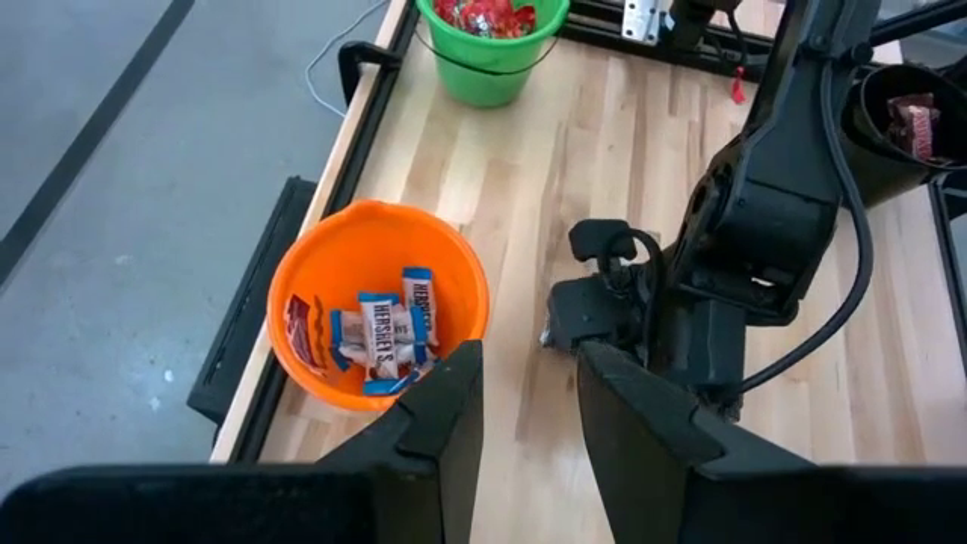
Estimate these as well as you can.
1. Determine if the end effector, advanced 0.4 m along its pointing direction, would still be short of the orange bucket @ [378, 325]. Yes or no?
No.
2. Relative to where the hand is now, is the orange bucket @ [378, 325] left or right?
Left.
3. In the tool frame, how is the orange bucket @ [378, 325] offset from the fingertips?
Left 0.110 m / down 0.137 m / forward 0.305 m.
